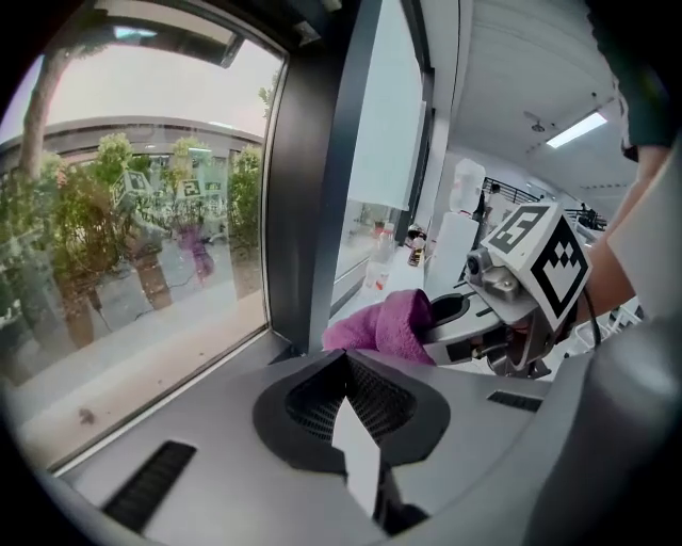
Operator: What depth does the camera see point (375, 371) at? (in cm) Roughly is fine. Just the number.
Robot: 8
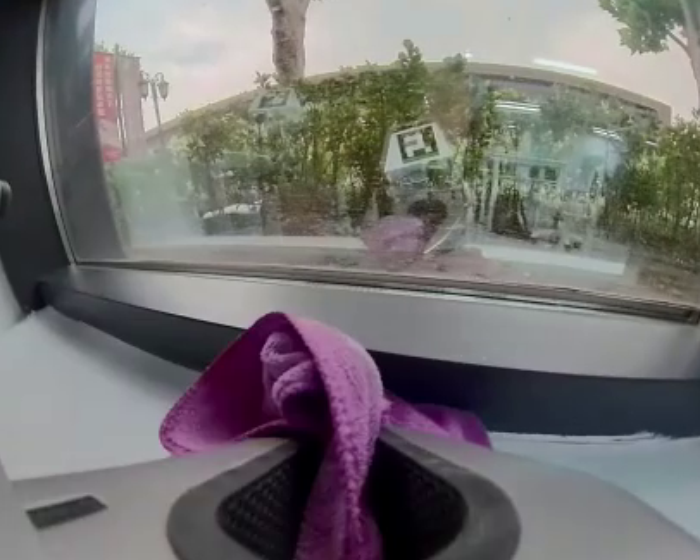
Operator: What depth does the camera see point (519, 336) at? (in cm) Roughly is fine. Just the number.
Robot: 13
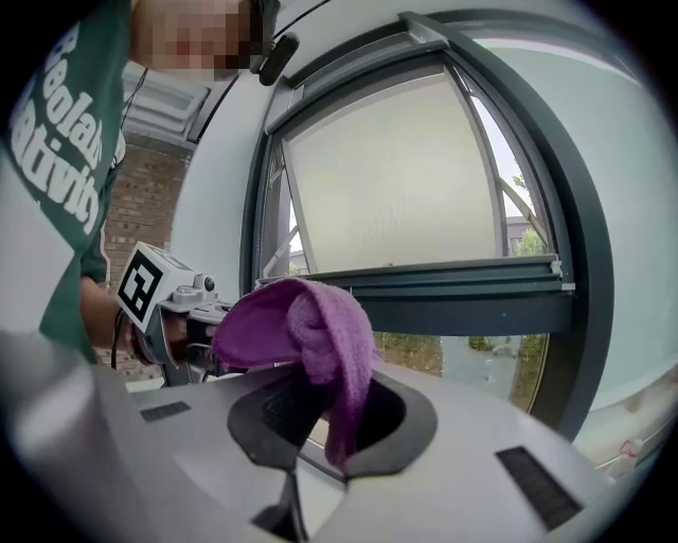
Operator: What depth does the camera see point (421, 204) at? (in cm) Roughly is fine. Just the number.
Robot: 41
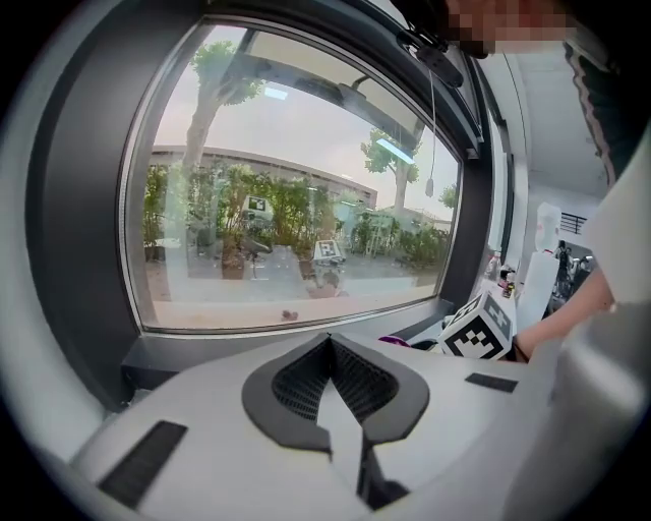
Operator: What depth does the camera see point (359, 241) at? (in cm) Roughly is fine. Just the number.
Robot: 33
